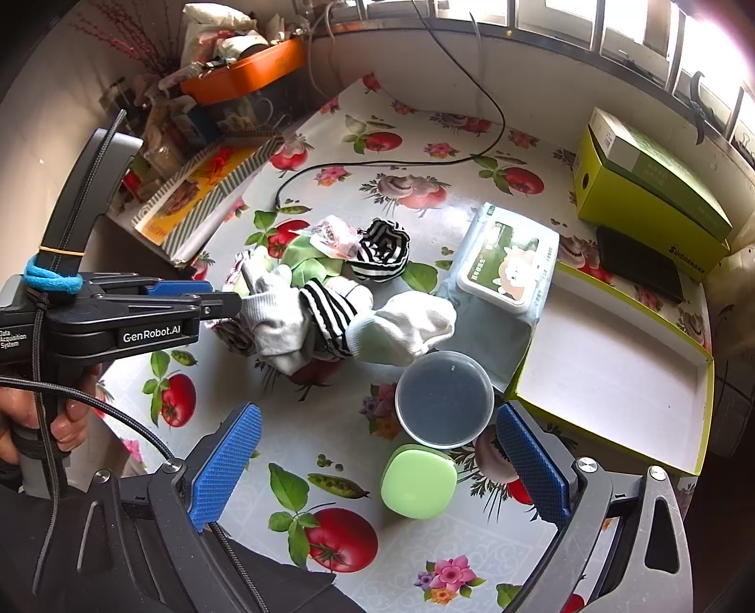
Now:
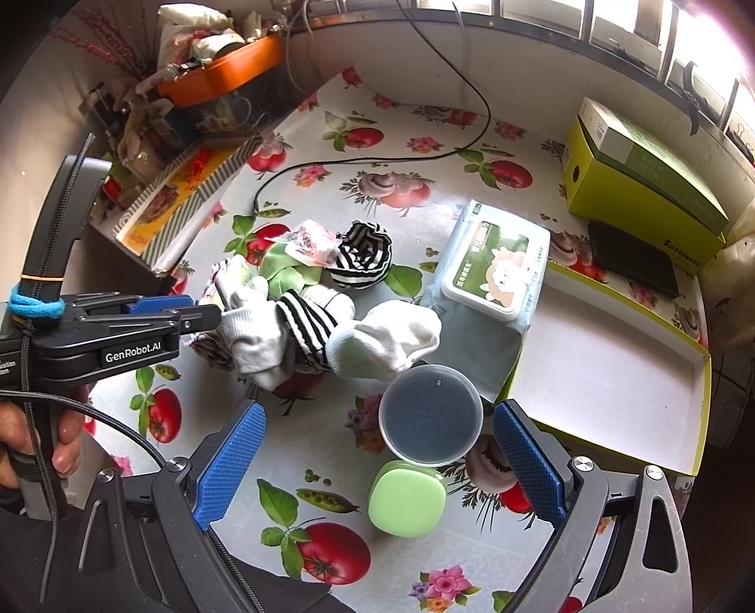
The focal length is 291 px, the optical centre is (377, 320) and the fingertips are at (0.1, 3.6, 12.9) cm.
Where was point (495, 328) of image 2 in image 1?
[506, 320]
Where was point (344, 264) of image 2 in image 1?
[365, 258]
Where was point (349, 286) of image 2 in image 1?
[368, 279]
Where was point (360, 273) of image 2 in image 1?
[379, 266]
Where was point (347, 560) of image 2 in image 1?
[354, 547]
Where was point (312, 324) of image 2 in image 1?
[333, 311]
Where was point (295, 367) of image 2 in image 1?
[314, 353]
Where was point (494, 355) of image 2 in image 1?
[505, 346]
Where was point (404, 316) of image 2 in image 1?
[422, 304]
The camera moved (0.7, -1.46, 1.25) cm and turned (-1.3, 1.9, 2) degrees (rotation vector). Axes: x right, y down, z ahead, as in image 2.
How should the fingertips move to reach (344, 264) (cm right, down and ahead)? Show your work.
In image 1: (365, 258)
Lens distortion: too large to triangulate
Depth ≈ 26.2 cm
Right of the camera = (x - centre x) · depth / focal length = (344 - 377) · 26.2 / 291 = -3.0 cm
Down from the camera = (y - centre y) · depth / focal length = (264 - 320) · 26.2 / 291 = -5.0 cm
From the fingertips = (right, down, depth) - fingertips = (-3.0, -5.0, 26.2) - (0.1, 3.6, 12.9) = (-3.1, -8.6, 13.3) cm
Between the fingers? no
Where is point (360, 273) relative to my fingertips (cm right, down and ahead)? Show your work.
In image 1: (379, 266)
Lens distortion: small
Without the rotation = (379, 266) rotated by (1.3, -1.9, -2) degrees = (367, 259)
Shift in y = 259 - 273 = -14 px
Pixels from centre = 259 - 320 = -61 px
Depth = (focal length · move down - pixels from centre · move ahead) / shift = (291 · (-1.46) - (-61) · 1.25) / (-14) = (-424.86 - (-76.25)) / (-14) = -348.61 / (-14) = 24.9 cm
Right of the camera = (x - centre x) · depth / focal length = (360 - 377) · 24.9 / 291 = -1.5 cm
Down from the camera = (y - centre y) · depth / focal length = (273 - 320) · 24.9 / 291 = -4.0 cm
From the fingertips = (right, down, depth) - fingertips = (-1.5, -4.0, 24.9) - (0.1, 3.6, 12.9) = (-1.6, -7.6, 12.0) cm
Between the fingers? no
